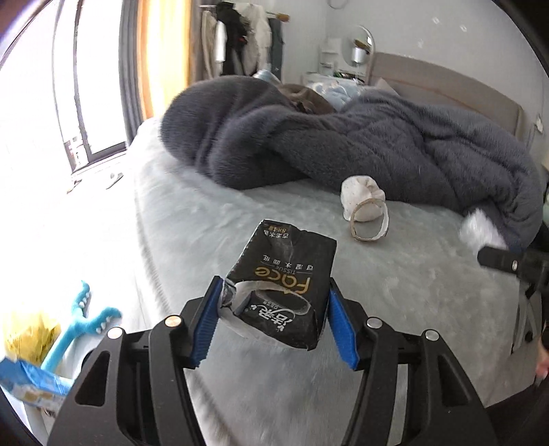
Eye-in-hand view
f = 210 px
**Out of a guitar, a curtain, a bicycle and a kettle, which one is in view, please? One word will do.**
Curtain

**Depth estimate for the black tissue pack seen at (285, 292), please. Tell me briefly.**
Close to 105mm.

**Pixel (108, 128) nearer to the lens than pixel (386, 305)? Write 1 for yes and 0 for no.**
0

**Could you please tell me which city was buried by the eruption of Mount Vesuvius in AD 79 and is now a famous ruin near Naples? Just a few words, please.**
Pompeii

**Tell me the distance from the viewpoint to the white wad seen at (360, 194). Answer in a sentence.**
That's 238mm.

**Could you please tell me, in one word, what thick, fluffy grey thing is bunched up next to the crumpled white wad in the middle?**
Blanket

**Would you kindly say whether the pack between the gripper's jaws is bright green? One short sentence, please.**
No, the pack is mostly black.

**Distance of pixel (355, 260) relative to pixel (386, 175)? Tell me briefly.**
Just about 174mm.

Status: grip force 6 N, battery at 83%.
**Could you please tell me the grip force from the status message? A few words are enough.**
6 N

